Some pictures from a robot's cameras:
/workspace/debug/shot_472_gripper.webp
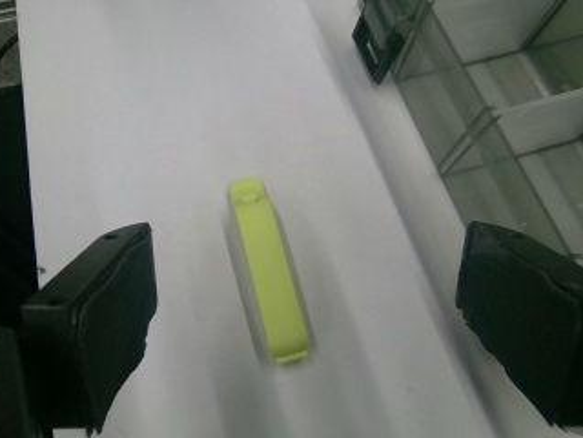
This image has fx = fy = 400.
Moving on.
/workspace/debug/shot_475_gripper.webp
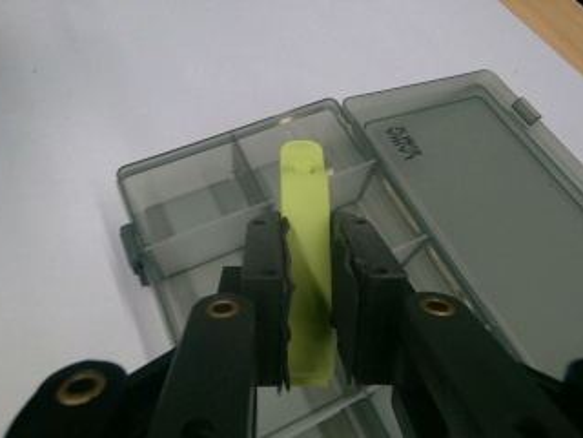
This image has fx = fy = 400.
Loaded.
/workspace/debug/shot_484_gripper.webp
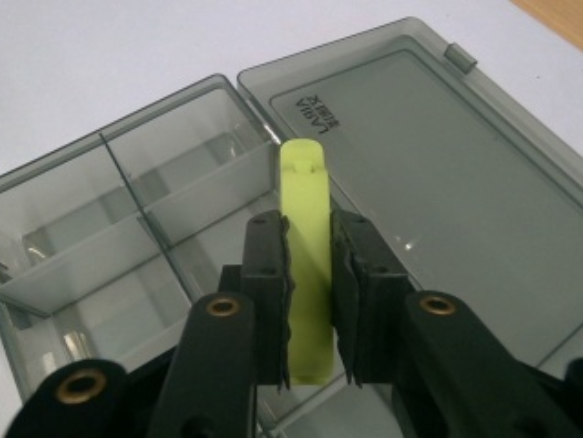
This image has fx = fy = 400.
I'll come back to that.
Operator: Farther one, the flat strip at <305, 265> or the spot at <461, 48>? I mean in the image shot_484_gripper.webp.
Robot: The spot at <461, 48>.
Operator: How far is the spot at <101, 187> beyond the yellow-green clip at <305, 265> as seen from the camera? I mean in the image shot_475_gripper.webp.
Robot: 5.9 inches behind.
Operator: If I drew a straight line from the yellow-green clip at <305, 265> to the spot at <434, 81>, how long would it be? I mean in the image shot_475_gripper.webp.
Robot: I'd say 9.3 inches.
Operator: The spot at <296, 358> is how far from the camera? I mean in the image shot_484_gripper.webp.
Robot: Roughly 3.4 inches.
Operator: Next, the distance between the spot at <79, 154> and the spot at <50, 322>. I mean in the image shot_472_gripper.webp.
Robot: Around 4.6 inches.
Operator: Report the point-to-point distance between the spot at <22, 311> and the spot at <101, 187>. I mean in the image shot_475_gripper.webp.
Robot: It's about 3.2 inches.
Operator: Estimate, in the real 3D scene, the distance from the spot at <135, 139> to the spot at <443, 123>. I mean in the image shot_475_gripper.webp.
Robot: 8.2 inches or so.
